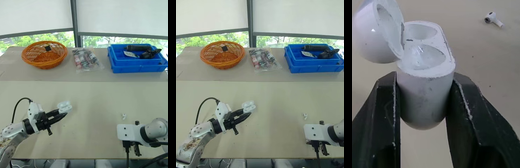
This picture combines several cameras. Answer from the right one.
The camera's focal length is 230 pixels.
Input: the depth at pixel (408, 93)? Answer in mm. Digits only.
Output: 77
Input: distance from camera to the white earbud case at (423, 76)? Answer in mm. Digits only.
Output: 71
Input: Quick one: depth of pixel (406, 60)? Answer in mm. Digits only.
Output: 77
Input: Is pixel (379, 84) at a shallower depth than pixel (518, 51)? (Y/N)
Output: Y
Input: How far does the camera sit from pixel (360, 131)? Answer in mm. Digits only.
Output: 63
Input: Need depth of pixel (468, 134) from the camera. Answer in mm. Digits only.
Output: 66
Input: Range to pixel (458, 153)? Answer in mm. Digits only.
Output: 75
